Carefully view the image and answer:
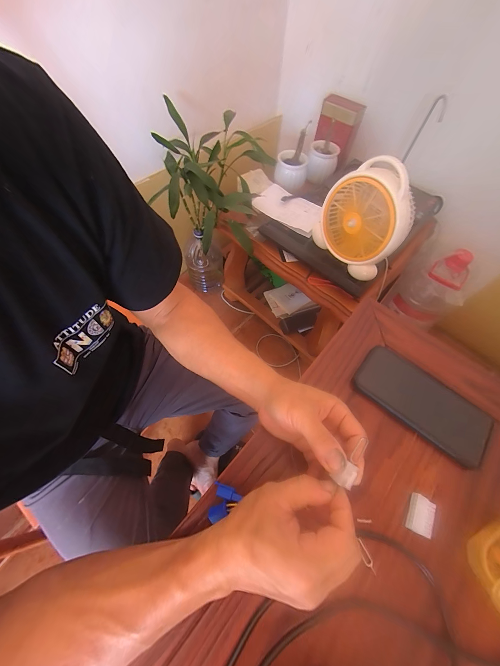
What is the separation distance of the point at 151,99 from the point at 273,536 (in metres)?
1.03

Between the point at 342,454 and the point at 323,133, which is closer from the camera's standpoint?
the point at 342,454

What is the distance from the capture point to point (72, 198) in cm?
18.8

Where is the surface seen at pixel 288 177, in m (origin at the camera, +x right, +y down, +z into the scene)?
(0.127, -0.519, 0.830)

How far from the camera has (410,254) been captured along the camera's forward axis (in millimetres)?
870

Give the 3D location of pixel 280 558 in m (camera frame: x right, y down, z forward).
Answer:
(0.022, 0.160, 0.177)

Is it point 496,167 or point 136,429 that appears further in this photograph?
point 496,167

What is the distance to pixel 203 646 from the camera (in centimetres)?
22.1

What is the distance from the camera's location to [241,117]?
117.6 cm

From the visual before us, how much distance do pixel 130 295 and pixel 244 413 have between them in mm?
419

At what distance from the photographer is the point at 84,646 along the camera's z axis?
0.583 feet

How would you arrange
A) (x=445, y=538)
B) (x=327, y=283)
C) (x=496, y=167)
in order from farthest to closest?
(x=496, y=167), (x=327, y=283), (x=445, y=538)

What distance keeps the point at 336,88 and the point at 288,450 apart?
1329mm

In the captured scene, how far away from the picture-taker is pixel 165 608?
18.8 cm

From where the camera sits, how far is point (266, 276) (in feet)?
3.73

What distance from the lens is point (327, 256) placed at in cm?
71.0

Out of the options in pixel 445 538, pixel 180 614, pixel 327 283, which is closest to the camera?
pixel 180 614

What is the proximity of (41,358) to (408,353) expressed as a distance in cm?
43.8

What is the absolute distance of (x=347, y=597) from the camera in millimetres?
238

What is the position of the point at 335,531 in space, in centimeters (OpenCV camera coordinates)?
(6.3, 14.8, 18.6)

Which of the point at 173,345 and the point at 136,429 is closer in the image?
the point at 173,345

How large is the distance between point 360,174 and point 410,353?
0.42 metres

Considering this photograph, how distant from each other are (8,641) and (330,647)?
254 mm
